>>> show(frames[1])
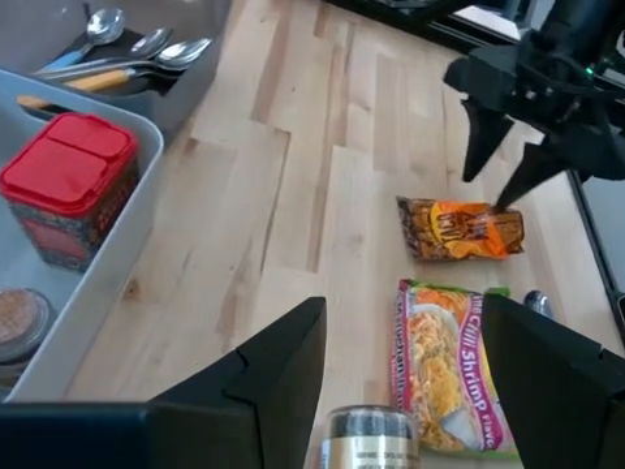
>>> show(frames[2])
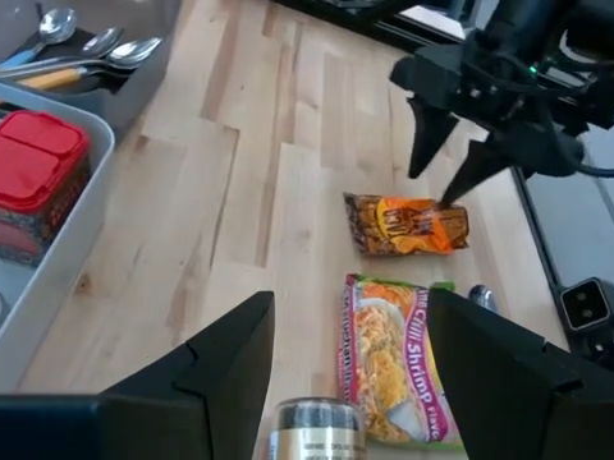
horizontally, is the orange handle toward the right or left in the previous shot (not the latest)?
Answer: Left
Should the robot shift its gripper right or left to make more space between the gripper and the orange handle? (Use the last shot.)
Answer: Right
